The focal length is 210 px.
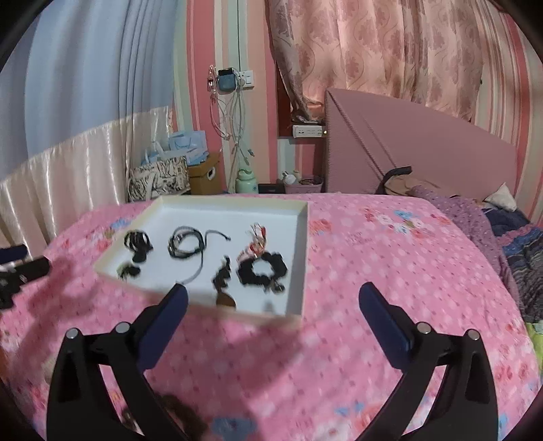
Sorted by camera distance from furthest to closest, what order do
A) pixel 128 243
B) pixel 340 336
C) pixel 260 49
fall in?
pixel 260 49 → pixel 128 243 → pixel 340 336

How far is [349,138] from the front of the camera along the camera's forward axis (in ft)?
2.862

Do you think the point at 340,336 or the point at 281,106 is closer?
the point at 340,336

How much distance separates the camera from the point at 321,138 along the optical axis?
99.4 centimetres

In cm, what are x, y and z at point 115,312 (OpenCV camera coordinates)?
(-22.3, 12.9, 21.6)

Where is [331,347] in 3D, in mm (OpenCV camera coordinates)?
(63, 135, 189)

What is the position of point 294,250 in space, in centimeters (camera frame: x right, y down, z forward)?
(3.5, 4.3, 32.4)

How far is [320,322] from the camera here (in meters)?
0.218

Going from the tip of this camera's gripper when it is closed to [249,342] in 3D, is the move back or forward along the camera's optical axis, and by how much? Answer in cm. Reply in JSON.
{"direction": "forward", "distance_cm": 7.2}

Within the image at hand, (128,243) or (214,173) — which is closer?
(128,243)

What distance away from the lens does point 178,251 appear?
0.314 metres

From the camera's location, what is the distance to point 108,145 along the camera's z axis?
46.0 centimetres

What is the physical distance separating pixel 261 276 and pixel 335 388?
16.6 centimetres

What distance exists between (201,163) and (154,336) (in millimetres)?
873

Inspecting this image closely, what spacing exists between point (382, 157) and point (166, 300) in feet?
3.524

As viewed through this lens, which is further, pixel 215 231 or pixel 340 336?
pixel 215 231

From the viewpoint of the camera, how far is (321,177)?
1077mm

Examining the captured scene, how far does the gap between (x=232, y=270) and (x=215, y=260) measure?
0.034m

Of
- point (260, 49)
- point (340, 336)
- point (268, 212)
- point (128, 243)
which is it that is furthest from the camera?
point (260, 49)

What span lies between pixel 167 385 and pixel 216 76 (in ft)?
3.657

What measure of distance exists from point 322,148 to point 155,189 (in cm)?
82.2

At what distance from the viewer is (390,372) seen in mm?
150

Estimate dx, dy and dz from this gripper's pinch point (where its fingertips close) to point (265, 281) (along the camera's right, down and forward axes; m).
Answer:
(-0.009, 0.039, 0.134)

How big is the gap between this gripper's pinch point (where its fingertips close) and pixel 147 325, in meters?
0.082

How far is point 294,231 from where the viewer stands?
1.189 feet

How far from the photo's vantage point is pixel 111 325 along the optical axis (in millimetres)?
196

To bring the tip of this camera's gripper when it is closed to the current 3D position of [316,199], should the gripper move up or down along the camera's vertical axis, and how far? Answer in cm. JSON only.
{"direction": "up", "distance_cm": 8.5}
